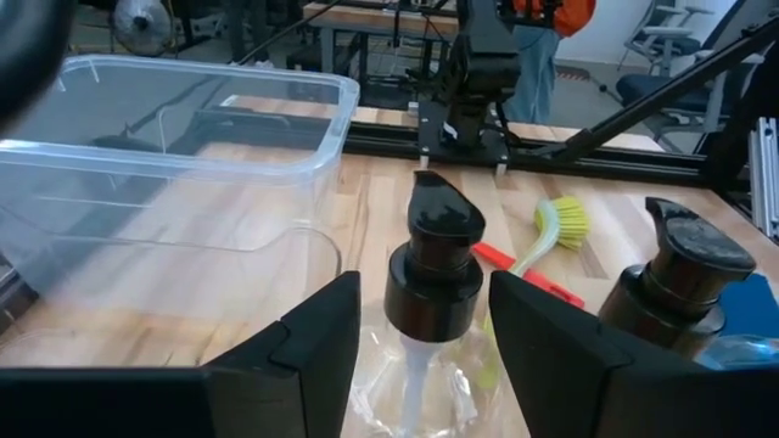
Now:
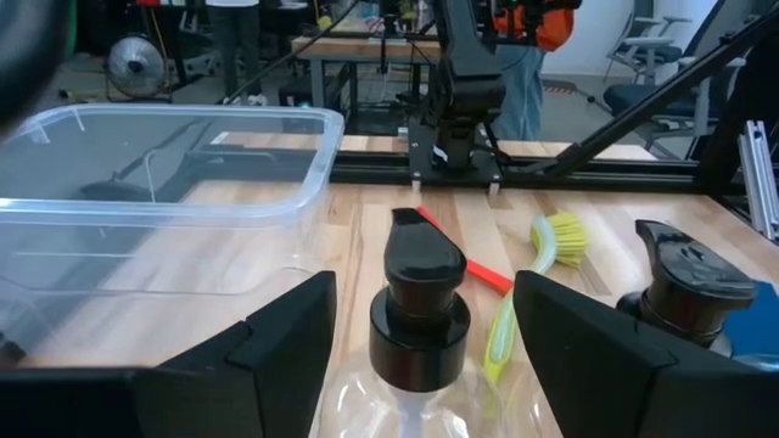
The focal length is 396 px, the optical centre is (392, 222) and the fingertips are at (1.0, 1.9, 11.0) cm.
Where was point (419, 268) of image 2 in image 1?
[441, 224]
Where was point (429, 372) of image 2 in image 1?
[439, 324]
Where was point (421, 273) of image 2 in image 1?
[443, 228]
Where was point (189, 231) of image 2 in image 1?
[203, 185]
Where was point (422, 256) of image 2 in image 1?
[444, 214]
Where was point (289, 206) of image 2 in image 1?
[304, 166]
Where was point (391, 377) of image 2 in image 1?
[403, 326]
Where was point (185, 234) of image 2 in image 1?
[199, 187]
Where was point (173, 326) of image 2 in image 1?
[185, 278]
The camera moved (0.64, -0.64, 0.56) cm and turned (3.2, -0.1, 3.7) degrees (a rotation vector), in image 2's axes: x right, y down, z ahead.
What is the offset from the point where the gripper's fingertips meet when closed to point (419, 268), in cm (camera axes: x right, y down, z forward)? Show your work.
Match in image 1: (441, 224)
Lens distortion: small
Corrected for the turn = (441, 224) rotated by (-3.2, 0.1, -3.7) degrees = (443, 243)
Shift in y = 243 - 268 = -25 px
Pixels from centre = 243 - 222 = 21 px
Depth = (focal length * move down - pixels from centre * move ahead) / shift = (396 * (-0.64) - 21 * 0.56) / (-25) = (-253.44 - 11.76) / (-25) = -265.2 / (-25) = 10.6 cm
Right of the camera = (x - centre x) * depth / focal length = (419 - 392) * 10.6 / 396 = 0.7 cm
Down from the camera = (y - centre y) * depth / focal length = (268 - 222) * 10.6 / 396 = 1.2 cm
From the fingertips = (right, down, depth) - fingertips = (0.7, 1.2, 10.6) - (1.0, 1.9, 11.0) = (-0.3, -0.7, -0.4) cm
If I closed now, would that point be between the fingertips? yes
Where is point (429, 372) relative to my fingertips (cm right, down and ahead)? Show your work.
Match in image 1: (439, 324)
Lens distortion: small
Corrected for the turn = (439, 324) rotated by (-3.2, 0.1, -3.7) degrees = (448, 345)
Shift in y = 345 - 372 = -27 px
Pixels from centre = 345 - 222 = 123 px
Depth = (focal length * move down - pixels from centre * move ahead) / shift = (396 * (-0.64) - 123 * 0.56) / (-27) = (-253.44 - 68.88) / (-27) = -322.32 / (-27) = 11.9 cm
Right of the camera = (x - centre x) * depth / focal length = (429 - 392) * 11.9 / 396 = 1.1 cm
Down from the camera = (y - centre y) * depth / focal length = (372 - 222) * 11.9 / 396 = 4.5 cm
From the fingertips = (right, down, depth) - fingertips = (1.1, 4.5, 11.9) - (1.0, 1.9, 11.0) = (0.1, 2.6, 0.9) cm
If I closed now, would that point be between the fingertips? no
